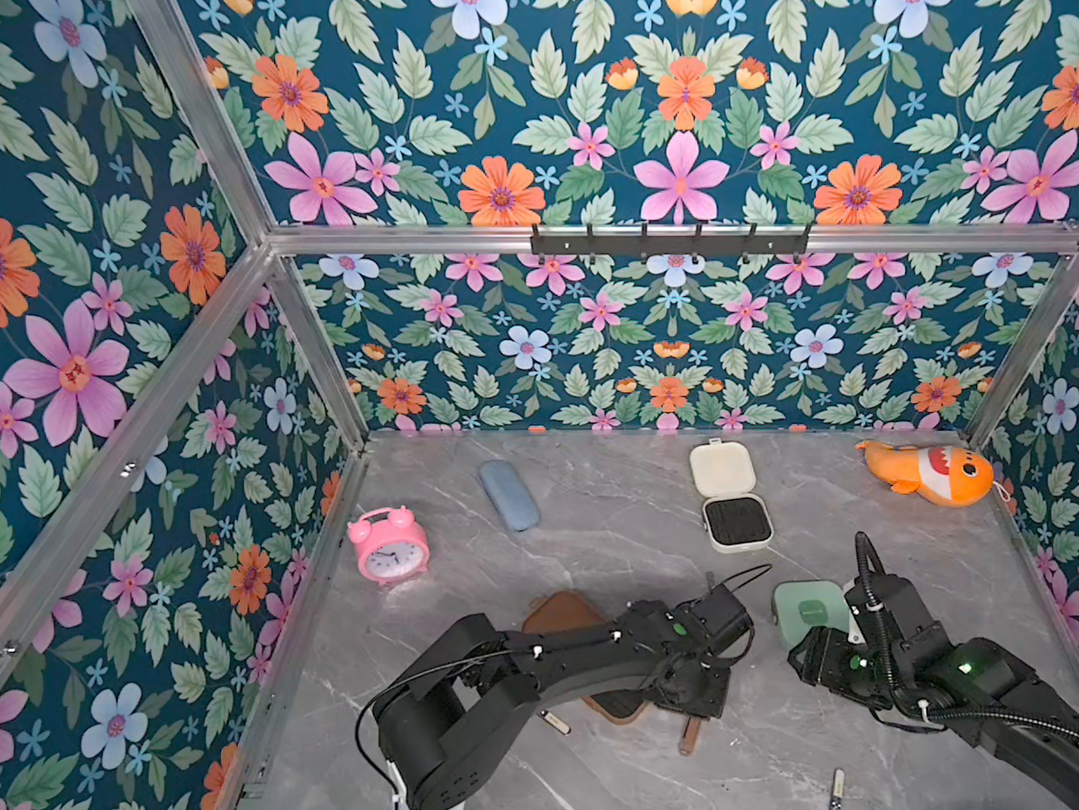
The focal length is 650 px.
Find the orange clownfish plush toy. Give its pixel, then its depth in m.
(943, 475), 1.055 m
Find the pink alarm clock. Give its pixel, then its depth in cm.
(390, 546), 98.5 cm
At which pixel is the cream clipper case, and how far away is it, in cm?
(736, 519), 109.8 cm
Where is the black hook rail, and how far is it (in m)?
(591, 245), 0.938 m
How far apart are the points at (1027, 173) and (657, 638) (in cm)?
82.3
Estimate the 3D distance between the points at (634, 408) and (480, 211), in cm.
43.9
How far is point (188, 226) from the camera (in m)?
0.817
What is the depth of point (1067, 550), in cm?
103.3
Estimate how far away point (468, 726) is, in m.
0.475
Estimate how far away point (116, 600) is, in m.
0.715
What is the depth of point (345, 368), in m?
1.150
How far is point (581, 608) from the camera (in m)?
0.980
